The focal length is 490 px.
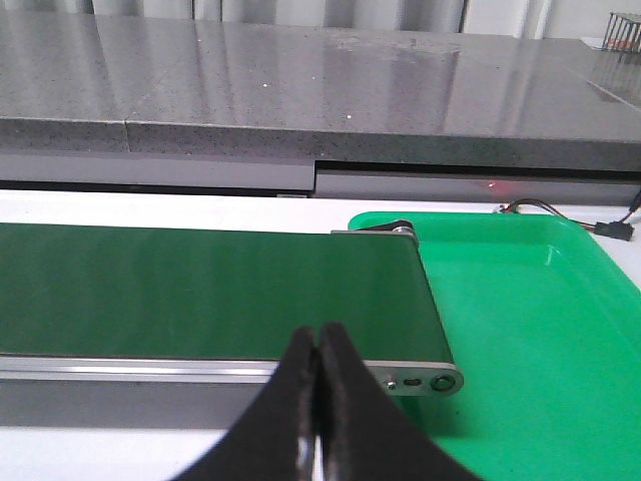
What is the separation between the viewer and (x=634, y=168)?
0.61 metres

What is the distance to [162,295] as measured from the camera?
36.5 centimetres

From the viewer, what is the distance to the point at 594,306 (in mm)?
477

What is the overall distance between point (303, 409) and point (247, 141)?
531 millimetres

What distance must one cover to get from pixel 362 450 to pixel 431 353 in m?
0.27

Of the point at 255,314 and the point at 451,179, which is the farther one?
the point at 451,179

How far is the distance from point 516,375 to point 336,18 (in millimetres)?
913

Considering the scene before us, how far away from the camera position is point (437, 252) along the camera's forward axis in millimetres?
541

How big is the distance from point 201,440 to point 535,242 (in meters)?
0.41

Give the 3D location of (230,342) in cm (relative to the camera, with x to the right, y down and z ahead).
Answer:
(-5.8, 7.5, 33.0)

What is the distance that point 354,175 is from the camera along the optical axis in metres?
0.62

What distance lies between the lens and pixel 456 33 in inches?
42.97

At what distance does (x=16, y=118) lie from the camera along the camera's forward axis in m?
0.56

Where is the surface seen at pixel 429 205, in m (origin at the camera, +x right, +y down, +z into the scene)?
(0.143, -0.029, 0.629)

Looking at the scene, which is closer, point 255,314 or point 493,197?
point 255,314

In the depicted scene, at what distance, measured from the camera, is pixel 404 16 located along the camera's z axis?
3.591ft

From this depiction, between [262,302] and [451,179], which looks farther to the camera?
[451,179]
